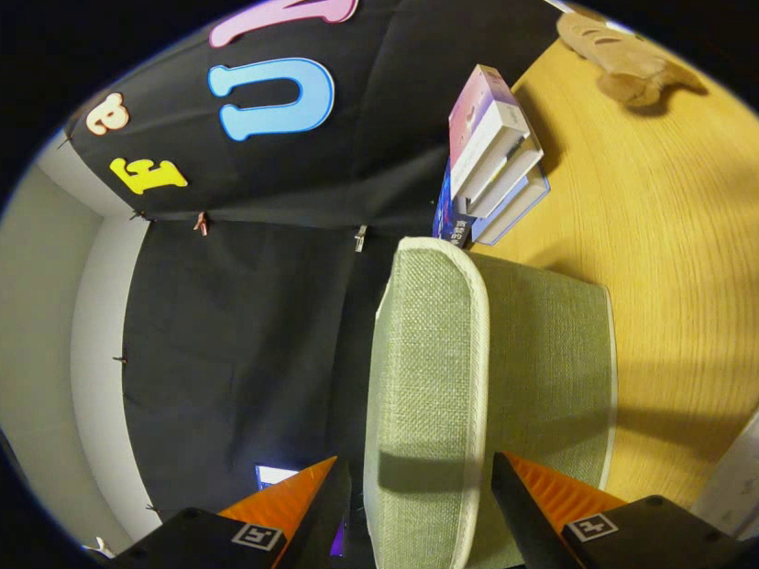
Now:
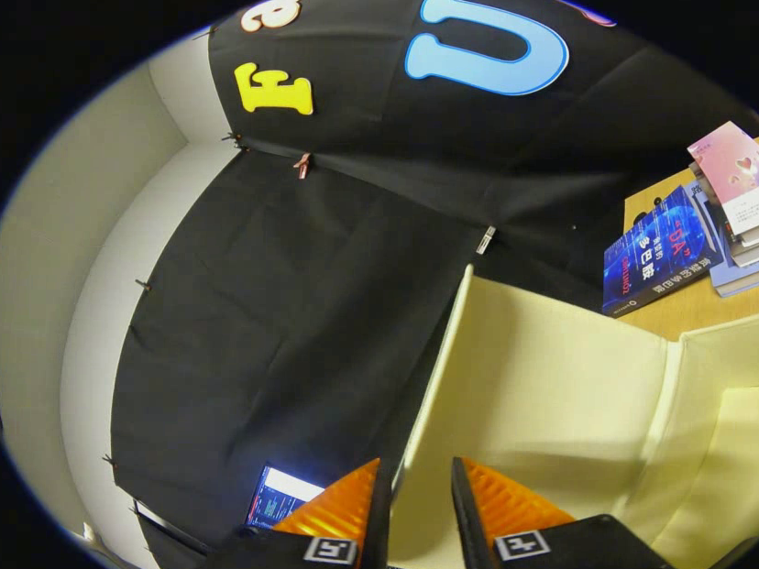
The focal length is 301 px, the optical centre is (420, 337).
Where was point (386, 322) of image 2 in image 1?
[303, 331]
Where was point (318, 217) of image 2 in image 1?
[227, 263]
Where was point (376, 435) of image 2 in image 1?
[327, 418]
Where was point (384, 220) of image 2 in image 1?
[276, 249]
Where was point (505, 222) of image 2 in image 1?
[373, 217]
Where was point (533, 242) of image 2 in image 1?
[402, 225]
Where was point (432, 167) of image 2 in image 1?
[294, 195]
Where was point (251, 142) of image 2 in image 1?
[155, 214]
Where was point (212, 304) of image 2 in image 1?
[176, 356]
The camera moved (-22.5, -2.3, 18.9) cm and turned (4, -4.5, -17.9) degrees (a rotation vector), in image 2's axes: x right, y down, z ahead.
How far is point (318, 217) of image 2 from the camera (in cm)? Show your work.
In image 1: (227, 263)
Lens distortion: too large to triangulate
Depth ≈ 91.1 cm
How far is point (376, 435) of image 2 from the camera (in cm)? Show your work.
In image 1: (327, 418)
Lens distortion: too large to triangulate
Depth ≈ 85.3 cm
